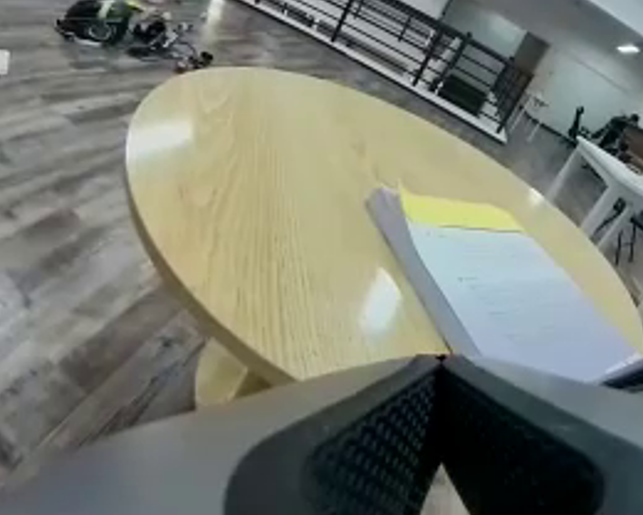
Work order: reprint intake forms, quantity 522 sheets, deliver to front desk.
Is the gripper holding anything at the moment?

No, the gripper doesn't appear to be holding anything.

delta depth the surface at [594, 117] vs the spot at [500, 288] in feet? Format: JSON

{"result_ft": 12.1}

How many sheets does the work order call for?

The work order calls for 522 sheets.

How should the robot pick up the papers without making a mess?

It should grip the whole stack firmly by an edge and keep it level so no loose sheets slide out.

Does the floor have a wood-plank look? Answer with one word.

Yes

